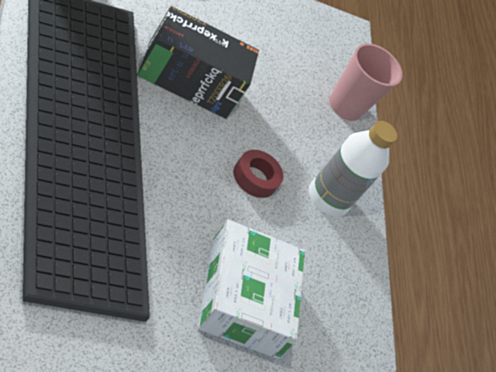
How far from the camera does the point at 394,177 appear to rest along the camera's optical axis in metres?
2.624

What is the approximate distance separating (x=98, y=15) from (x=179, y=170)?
8.75 inches

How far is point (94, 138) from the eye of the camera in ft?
4.425

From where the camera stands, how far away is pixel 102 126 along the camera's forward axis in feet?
4.489

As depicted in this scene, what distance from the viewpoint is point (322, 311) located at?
54.03 inches

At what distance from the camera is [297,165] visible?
1495 mm

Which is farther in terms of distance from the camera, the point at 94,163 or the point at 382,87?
the point at 382,87

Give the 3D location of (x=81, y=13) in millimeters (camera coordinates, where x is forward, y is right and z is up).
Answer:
(1456, -196, 203)

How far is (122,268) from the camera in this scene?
1.260m

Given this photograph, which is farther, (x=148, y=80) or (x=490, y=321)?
(x=490, y=321)

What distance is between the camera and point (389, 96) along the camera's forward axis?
2782 mm

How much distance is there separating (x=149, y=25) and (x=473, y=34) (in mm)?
1713

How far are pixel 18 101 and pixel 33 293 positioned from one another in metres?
0.254

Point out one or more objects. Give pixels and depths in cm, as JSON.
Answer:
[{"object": "cup", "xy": [364, 81], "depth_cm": 152.8}, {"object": "box", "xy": [198, 63], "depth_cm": 143.0}]

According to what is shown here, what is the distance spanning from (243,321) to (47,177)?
0.831 feet

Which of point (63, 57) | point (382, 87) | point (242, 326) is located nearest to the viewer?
point (242, 326)

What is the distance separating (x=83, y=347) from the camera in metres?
1.203

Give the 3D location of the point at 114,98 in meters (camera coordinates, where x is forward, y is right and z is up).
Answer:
(1.398, -0.151, 0.100)
